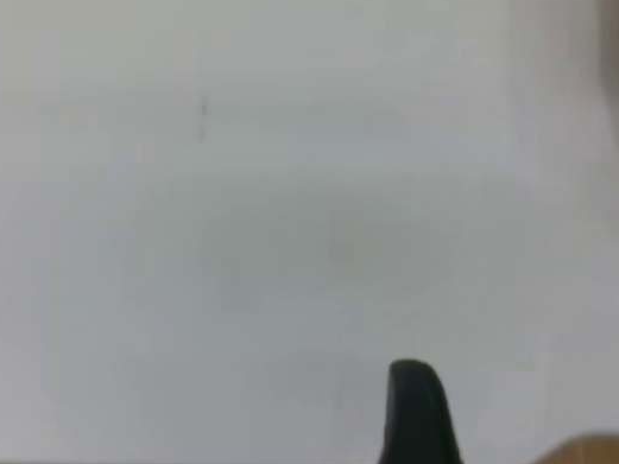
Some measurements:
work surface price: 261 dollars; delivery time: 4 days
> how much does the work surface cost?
the work surface costs 261 dollars.
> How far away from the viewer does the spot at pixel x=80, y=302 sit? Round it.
0.44m
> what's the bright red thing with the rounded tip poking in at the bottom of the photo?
the thing with the rounded tip at the bottom is black, not red, and it looks like a gripper finger.
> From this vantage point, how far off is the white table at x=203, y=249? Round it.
0.45m
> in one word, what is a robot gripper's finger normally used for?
grasping
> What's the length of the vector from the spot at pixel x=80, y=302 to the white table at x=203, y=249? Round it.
0.08m
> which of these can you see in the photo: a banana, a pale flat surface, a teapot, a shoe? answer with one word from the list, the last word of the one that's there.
surface
